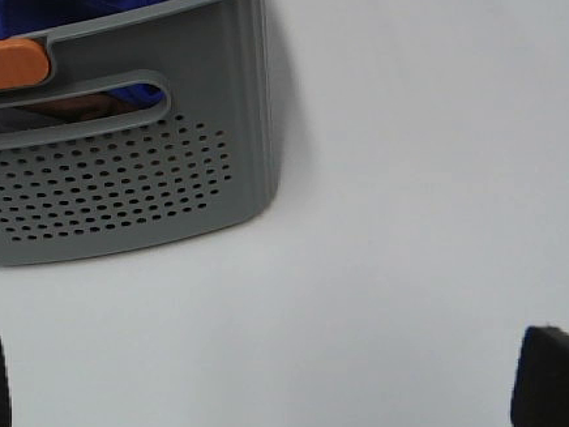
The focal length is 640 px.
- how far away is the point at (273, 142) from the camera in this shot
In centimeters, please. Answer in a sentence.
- The distance from the camera to the point at (273, 142) is 51 cm.
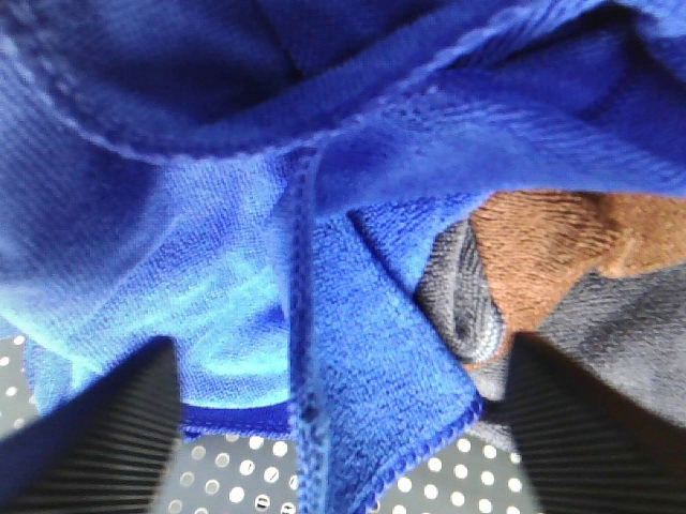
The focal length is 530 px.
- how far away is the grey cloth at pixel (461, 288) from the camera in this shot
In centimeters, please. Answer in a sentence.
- The distance from the camera to the grey cloth at pixel (461, 288) is 15 cm.
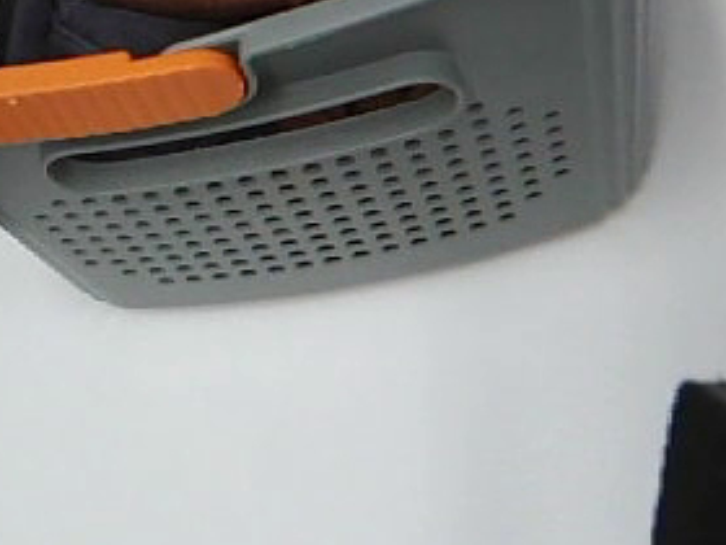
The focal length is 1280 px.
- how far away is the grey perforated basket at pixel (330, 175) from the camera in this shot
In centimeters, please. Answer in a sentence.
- The distance from the camera to the grey perforated basket at pixel (330, 175) is 39 cm.
